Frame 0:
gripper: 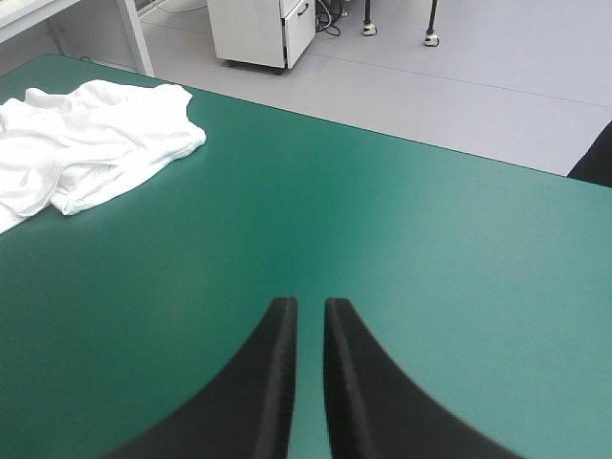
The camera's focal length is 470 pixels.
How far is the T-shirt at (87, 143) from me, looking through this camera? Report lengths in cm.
64.8cm.

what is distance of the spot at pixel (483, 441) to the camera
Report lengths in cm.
6.4cm.

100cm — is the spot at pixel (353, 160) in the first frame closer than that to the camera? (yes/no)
Yes.

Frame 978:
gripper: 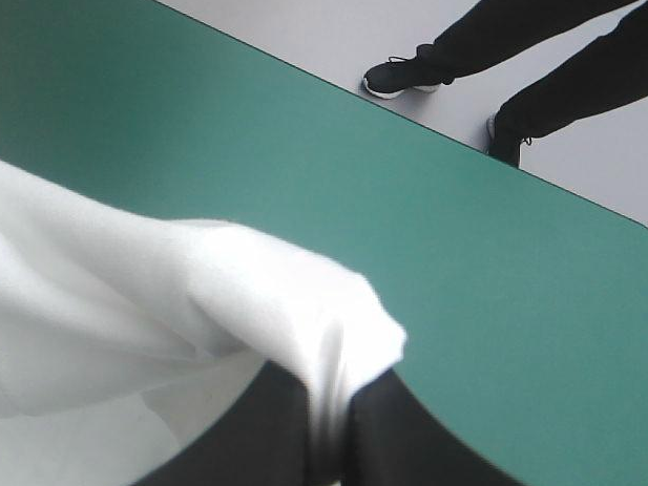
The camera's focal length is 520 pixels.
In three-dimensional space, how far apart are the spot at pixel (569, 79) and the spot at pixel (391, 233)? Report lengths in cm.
75.7cm.

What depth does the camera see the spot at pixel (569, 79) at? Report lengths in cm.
102.6cm.

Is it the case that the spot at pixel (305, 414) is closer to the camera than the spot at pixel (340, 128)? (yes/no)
Yes.

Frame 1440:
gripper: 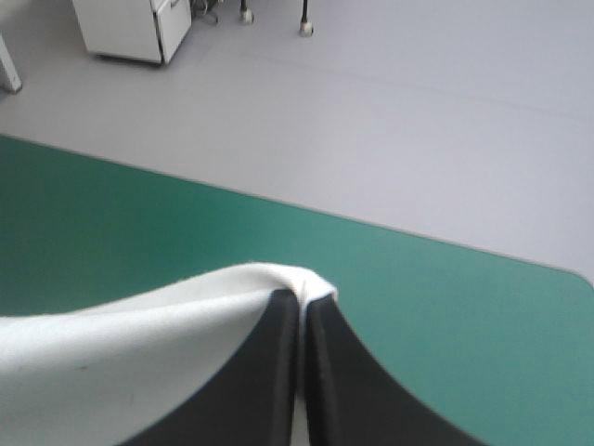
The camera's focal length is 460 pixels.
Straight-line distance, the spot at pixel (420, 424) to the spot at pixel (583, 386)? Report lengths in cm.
57.9cm.

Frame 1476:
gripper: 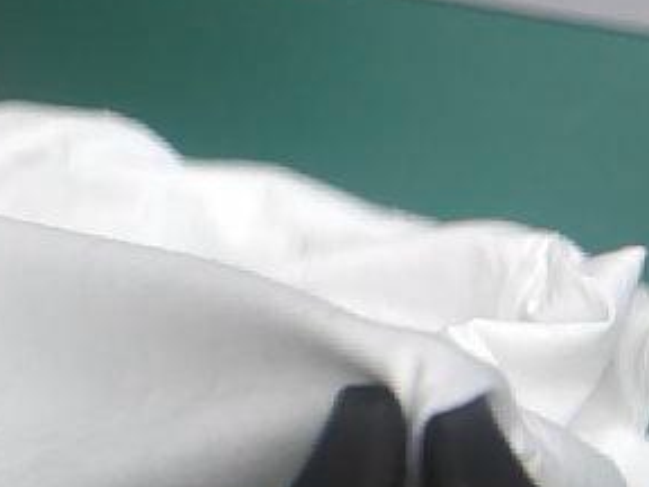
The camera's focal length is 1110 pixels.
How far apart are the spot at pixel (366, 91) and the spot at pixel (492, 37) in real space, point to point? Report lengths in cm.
5.2cm.

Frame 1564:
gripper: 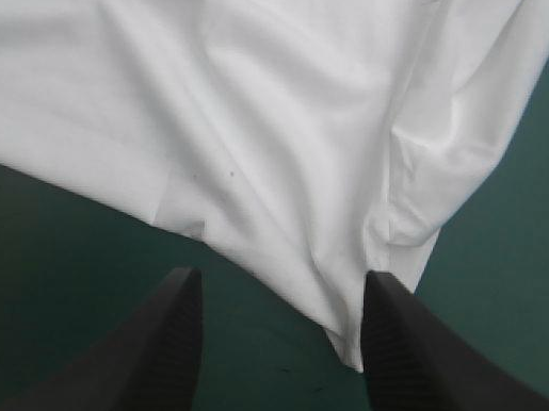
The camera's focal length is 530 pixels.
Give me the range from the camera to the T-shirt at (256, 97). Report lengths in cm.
28.9cm.

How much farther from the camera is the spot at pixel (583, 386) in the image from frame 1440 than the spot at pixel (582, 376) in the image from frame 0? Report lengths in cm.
10.0cm.

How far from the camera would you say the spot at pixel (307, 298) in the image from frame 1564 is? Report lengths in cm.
28.1cm.

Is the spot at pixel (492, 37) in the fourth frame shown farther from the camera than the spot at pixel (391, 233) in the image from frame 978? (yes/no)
No.

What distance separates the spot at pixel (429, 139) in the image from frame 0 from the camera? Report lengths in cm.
195.4cm.

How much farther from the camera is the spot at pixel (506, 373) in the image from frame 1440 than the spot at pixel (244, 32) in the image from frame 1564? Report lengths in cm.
24.0cm.

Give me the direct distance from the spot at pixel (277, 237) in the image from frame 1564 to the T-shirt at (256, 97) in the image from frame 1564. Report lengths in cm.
7.9cm.

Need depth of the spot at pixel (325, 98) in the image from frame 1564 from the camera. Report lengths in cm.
28.6cm.

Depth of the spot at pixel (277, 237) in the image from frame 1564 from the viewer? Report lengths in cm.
28.1cm.

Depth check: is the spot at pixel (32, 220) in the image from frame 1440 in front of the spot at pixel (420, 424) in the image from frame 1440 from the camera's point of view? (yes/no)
No.

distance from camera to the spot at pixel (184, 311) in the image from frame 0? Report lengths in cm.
48.0cm.

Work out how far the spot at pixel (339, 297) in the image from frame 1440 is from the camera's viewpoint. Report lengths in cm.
58.7cm.

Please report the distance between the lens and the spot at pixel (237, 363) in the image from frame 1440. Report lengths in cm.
8.3cm.

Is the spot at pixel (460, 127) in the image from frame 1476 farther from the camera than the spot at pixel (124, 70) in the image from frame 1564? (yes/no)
Yes.

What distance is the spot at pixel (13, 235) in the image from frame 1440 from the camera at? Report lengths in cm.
62.4cm.

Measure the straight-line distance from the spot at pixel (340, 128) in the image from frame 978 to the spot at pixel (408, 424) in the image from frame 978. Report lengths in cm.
45.6cm.

